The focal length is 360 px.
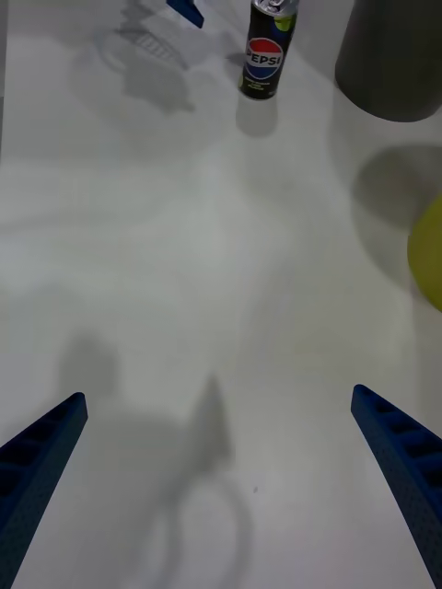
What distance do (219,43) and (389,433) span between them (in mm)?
560

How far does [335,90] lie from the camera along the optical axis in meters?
0.496

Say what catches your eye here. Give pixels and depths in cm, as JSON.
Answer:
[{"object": "can", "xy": [262, 50], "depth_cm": 40.7}]

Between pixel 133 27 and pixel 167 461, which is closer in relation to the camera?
pixel 167 461

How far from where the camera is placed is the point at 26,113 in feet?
1.340

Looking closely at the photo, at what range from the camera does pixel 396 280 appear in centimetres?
38.5

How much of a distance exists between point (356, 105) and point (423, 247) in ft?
0.784

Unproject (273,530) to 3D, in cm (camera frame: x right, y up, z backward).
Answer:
(4.4, -18.6, -28.5)

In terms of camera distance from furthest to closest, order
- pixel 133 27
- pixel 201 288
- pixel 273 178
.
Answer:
1. pixel 133 27
2. pixel 273 178
3. pixel 201 288

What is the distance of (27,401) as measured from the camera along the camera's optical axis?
0.967ft

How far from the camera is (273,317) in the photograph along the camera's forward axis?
34.8 centimetres

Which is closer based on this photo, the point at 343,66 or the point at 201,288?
the point at 201,288

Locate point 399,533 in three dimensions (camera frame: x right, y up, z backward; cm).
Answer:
(15.2, -19.7, -29.8)

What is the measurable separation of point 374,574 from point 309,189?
37.0cm

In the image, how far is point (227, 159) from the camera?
0.419 m

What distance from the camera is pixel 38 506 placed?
0.317 feet

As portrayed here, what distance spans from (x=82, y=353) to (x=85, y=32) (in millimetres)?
433

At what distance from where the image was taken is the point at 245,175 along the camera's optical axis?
412mm
